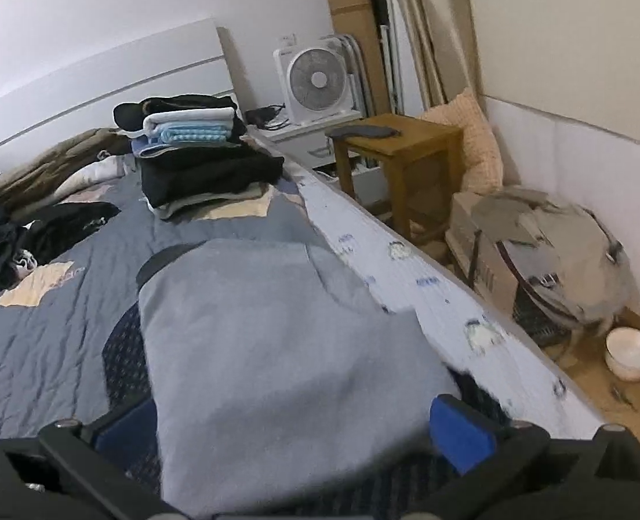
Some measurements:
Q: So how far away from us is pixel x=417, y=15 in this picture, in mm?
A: 1226 millimetres.
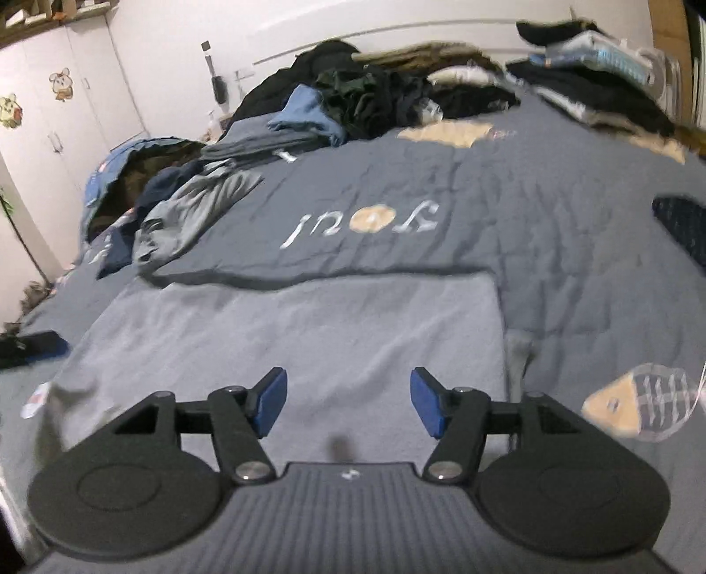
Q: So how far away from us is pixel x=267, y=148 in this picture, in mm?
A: 707 millimetres.
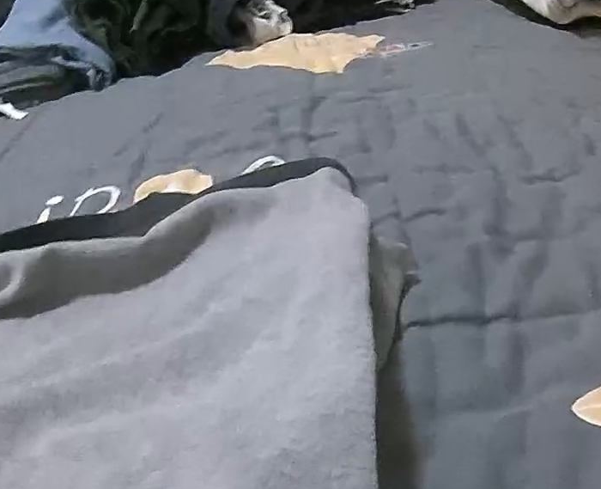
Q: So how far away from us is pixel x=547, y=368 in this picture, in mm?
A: 259 millimetres.
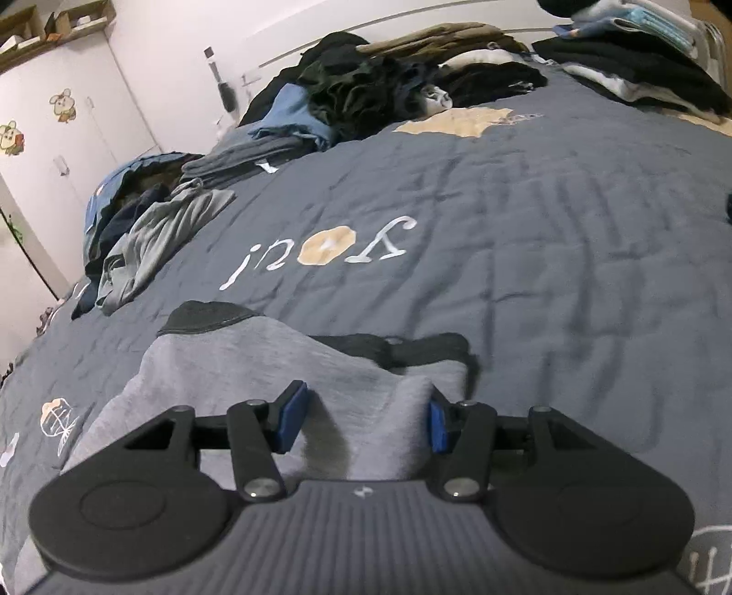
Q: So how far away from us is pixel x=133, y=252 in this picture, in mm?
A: 443 millimetres.
